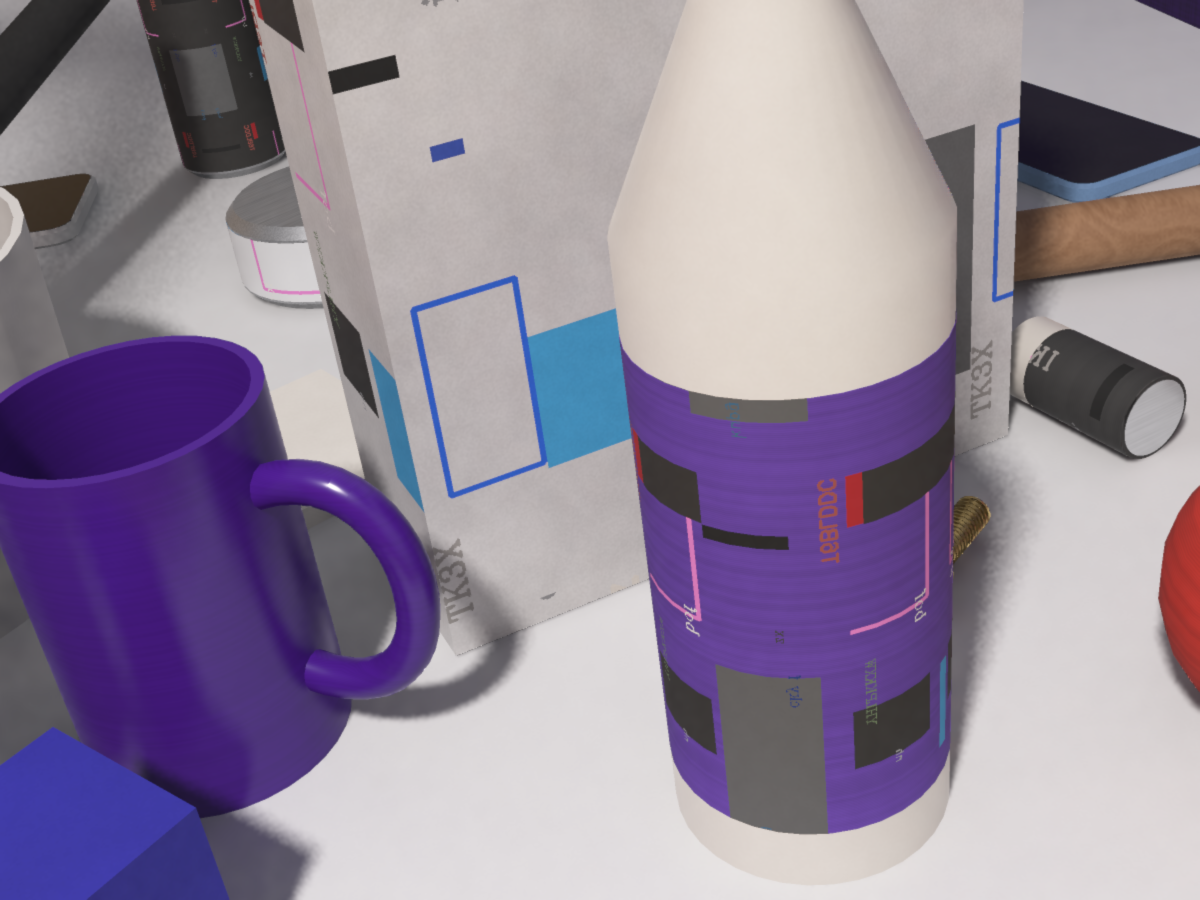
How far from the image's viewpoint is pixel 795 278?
228 millimetres

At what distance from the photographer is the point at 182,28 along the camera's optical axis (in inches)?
26.41

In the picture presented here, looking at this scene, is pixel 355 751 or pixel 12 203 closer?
pixel 355 751

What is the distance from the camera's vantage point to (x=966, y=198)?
1.267 feet

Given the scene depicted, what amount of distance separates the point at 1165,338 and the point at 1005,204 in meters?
0.113

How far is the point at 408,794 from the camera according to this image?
1.102 ft

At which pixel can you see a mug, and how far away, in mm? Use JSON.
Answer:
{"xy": [193, 568], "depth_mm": 305}

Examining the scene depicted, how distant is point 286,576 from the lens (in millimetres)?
326

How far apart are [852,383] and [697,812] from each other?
114 mm

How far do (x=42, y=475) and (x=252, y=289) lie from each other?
0.250m

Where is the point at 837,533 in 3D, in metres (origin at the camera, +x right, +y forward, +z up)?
(0.042, 0.253, -0.015)

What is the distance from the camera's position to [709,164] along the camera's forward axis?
22.9 cm

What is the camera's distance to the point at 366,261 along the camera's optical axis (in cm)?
32.0

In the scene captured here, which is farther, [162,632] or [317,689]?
[317,689]

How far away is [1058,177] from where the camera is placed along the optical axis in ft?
1.885

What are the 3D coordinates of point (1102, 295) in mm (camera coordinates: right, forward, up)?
(175, 503, 54)

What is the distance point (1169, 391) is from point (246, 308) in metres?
0.350

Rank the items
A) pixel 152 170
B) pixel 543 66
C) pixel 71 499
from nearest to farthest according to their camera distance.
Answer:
1. pixel 71 499
2. pixel 543 66
3. pixel 152 170
